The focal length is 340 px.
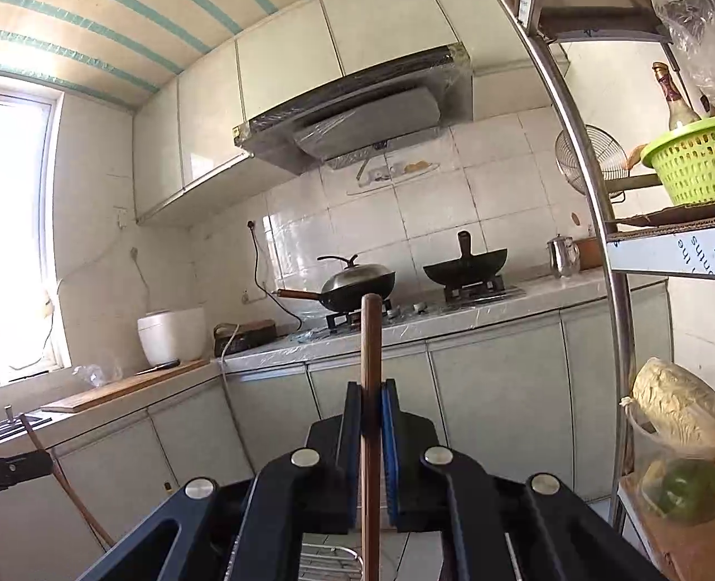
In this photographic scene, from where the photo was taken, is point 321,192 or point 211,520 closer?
point 211,520

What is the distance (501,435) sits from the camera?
0.890 metres

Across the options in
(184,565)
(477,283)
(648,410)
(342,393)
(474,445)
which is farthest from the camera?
(477,283)

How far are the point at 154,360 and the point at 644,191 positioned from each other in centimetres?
187.4

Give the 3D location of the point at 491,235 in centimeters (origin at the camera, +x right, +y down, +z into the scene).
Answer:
(56.9, -23.8, 138.6)

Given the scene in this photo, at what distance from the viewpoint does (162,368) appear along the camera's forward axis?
110.7 cm

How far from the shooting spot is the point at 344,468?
0.075 metres

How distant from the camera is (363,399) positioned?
11.4 cm

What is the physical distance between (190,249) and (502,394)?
1.831 metres

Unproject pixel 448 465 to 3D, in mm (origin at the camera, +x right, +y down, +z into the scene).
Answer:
(22, 43, 75)

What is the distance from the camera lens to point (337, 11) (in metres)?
1.112

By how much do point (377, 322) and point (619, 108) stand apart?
111.4 cm

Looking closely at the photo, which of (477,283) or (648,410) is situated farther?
(477,283)

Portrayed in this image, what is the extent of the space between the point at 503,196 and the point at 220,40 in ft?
5.124

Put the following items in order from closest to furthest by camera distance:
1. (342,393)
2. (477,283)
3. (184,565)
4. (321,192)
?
(184,565) → (342,393) → (477,283) → (321,192)

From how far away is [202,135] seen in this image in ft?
4.436

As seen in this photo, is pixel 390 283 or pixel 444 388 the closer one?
pixel 444 388

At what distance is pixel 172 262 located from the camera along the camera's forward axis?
1742mm

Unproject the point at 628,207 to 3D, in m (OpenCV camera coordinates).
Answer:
(0.890, -0.287, 0.853)

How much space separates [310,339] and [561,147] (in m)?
0.935

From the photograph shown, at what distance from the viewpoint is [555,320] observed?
0.824 metres

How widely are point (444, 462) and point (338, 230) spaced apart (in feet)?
5.135

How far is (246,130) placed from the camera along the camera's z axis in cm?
114.2
